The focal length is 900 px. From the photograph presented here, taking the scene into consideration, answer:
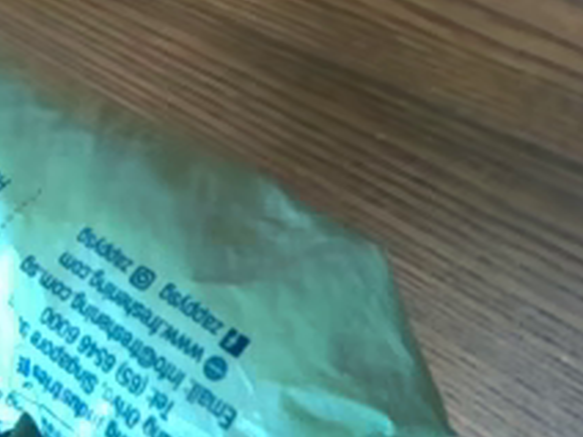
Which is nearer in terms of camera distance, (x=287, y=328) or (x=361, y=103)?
(x=287, y=328)

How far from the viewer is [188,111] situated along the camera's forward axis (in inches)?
10.43

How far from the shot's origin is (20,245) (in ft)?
0.258

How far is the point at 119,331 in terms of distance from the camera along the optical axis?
0.074 m

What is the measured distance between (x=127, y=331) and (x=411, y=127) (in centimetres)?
15.8

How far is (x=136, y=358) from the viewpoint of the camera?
73 millimetres

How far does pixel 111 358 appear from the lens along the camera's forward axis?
0.074 m

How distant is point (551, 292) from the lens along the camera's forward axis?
213mm

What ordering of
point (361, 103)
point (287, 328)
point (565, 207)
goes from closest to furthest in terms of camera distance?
point (287, 328)
point (565, 207)
point (361, 103)

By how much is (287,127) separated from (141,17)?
62 mm

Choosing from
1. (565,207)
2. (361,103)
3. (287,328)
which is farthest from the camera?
(361,103)

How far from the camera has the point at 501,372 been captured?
0.738 ft

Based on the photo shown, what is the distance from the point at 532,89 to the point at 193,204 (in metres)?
0.140

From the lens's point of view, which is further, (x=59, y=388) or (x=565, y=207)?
(x=565, y=207)

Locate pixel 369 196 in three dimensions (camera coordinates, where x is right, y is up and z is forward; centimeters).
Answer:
(1.9, 0.6, 23.5)

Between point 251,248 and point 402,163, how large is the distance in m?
0.152

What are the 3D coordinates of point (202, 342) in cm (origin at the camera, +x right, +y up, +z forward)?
(-0.7, -1.0, 7.3)

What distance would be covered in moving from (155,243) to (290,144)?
170 mm

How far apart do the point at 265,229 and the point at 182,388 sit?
1.7 centimetres

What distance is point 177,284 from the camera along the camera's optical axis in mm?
75

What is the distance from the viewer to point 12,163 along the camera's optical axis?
83mm

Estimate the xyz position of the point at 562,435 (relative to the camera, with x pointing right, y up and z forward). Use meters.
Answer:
(0.060, -0.049, 0.220)
